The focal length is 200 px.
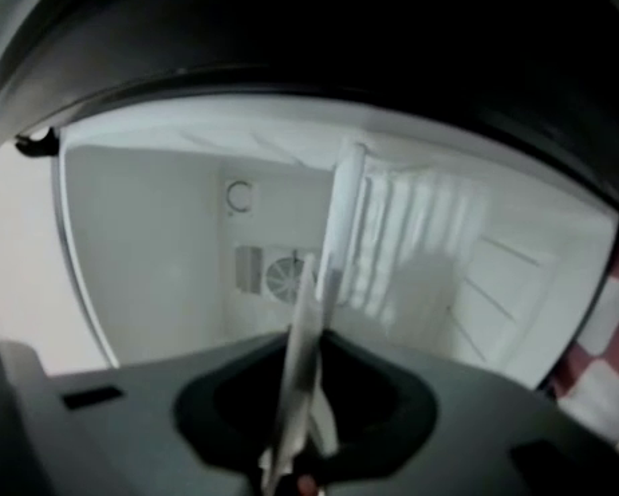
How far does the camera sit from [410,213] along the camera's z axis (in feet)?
0.897

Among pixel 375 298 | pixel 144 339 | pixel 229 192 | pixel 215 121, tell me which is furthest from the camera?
pixel 375 298

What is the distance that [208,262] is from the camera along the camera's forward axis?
29.4 centimetres

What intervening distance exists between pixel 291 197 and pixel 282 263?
0.101m

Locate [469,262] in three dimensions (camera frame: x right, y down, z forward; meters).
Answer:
(0.227, 0.022, 0.244)

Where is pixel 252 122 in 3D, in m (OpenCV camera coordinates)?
(-0.022, -0.049, 0.069)

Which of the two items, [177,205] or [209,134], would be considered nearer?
[209,134]

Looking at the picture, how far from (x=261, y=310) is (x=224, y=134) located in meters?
0.314

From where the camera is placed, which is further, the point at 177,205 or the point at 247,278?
the point at 247,278

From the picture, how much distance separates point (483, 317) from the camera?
201 millimetres

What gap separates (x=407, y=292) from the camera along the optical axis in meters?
0.315

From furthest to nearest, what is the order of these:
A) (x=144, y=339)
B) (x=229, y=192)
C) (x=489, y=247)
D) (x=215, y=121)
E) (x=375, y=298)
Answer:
(x=375, y=298)
(x=229, y=192)
(x=489, y=247)
(x=144, y=339)
(x=215, y=121)

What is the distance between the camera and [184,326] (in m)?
0.252

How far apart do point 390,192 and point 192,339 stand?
0.369 m

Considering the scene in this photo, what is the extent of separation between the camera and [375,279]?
0.314m

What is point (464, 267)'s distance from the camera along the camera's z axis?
25.5 cm

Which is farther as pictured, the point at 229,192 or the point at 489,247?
the point at 229,192

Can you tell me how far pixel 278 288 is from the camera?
0.323m

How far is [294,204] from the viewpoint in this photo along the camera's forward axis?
0.920 feet

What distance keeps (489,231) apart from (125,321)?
1.396 ft

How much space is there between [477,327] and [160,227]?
393mm

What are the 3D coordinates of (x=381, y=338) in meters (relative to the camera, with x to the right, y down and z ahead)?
(0.134, 0.169, 0.351)

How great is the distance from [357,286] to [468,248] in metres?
0.178
